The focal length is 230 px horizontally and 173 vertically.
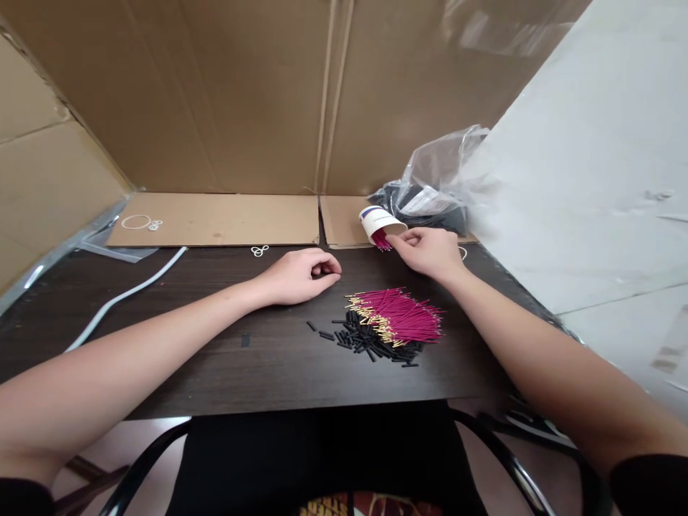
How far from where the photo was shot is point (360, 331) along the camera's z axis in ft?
1.025

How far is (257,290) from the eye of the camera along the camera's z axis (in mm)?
277

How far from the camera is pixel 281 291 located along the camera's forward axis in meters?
0.288

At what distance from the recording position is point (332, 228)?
47.2 centimetres

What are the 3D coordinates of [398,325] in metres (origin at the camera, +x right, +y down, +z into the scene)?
(0.075, 0.125, 0.323)

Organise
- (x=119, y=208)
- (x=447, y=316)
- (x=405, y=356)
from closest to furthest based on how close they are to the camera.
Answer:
(x=405, y=356) → (x=447, y=316) → (x=119, y=208)

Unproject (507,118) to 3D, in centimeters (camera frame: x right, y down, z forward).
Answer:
(27.6, -31.3, 41.4)

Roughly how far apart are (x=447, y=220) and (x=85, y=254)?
2.134 feet

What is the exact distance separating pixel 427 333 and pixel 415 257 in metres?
0.147

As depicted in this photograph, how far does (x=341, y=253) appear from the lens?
0.435 m

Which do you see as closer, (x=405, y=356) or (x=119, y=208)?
(x=405, y=356)

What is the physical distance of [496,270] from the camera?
0.471 meters

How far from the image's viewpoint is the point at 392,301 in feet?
1.170

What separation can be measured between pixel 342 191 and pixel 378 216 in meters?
0.168

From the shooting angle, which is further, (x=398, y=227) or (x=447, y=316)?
(x=398, y=227)

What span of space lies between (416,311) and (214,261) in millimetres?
344

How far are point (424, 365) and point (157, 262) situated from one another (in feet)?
1.466

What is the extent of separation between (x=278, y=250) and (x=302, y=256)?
0.115 metres

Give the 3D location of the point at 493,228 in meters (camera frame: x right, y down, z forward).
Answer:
(0.298, -0.079, 0.482)

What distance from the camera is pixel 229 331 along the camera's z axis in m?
0.290

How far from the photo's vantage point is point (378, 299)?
360 millimetres

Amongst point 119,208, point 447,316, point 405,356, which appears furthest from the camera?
point 119,208

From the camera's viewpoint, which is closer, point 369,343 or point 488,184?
point 369,343
